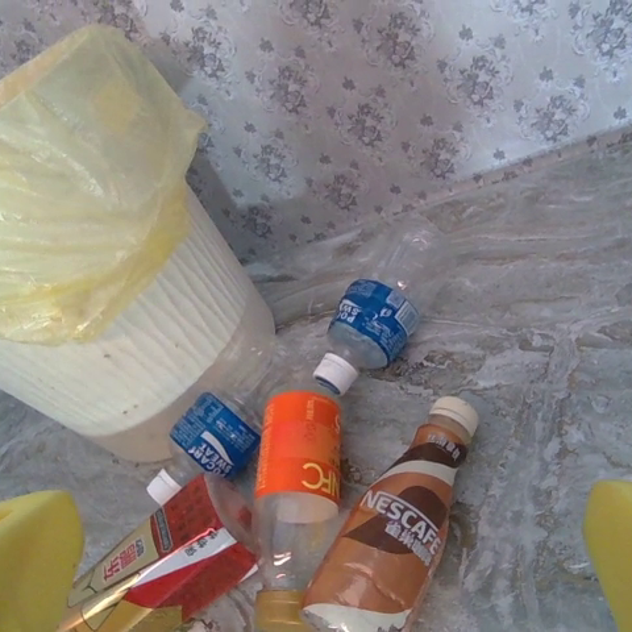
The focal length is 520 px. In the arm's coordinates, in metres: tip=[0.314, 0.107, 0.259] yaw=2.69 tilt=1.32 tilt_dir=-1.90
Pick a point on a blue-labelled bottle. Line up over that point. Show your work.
Blue-labelled bottle: at (382, 306)
Where the gripper would land: below the image
Offset right in the image: about -0.038 m
Offset up in the image: about 0.263 m
Image right, in the arm's axes = (cos(yaw), sin(yaw)) = (cos(2.69), sin(2.69)) = (-0.900, 0.436)
Image up, in the arm's axes = (-sin(yaw), cos(yaw)) = (-0.436, -0.900)
Move = offset right * image right + offset up * image up = -0.038 * (-0.900, 0.436) + 0.263 * (-0.436, -0.900) = (-0.080, -0.253) m
New position = tip + move = (0.314, 0.107) + (-0.080, -0.253) = (0.234, -0.146) m
Distance to move = sqrt((-0.080)^2 + (-0.253)^2) = 0.265 m
Already lined up (within 0.02 m)? 0.265 >= 0.02, so no
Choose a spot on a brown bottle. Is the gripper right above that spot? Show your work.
Brown bottle: at (368, 586)
Where the gripper would land: below the image
Offset right in the image: about -0.069 m
Offset up in the image: about 0.060 m
Image right, in the arm's axes = (cos(yaw), sin(yaw)) = (cos(2.69), sin(2.69)) = (-0.900, 0.436)
Image up, in the arm's axes = (-sin(yaw), cos(yaw)) = (-0.436, -0.900)
Move = offset right * image right + offset up * image up = -0.069 * (-0.900, 0.436) + 0.060 * (-0.436, -0.900) = (0.036, -0.084) m
New position = tip + move = (0.314, 0.107) + (0.036, -0.084) = (0.350, 0.023) m
Distance to move = sqrt(0.036^2 + (-0.084)^2) = 0.091 m
Lined up (within 0.02 m)? 0.091 >= 0.02, so no
